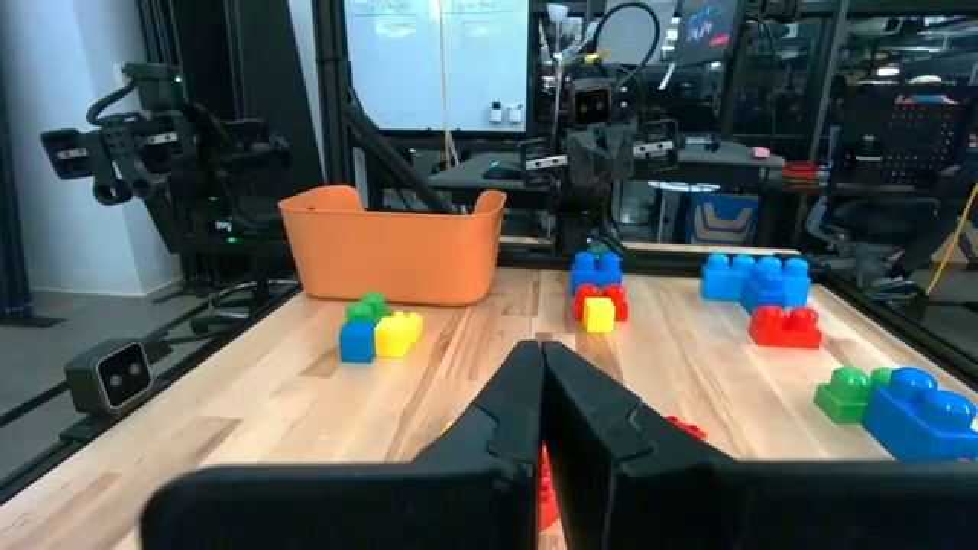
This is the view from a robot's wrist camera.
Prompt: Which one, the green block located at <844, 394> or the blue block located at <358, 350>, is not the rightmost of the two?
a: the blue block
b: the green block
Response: a

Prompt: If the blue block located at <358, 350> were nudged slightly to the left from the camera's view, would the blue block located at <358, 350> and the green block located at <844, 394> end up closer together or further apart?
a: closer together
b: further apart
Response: b

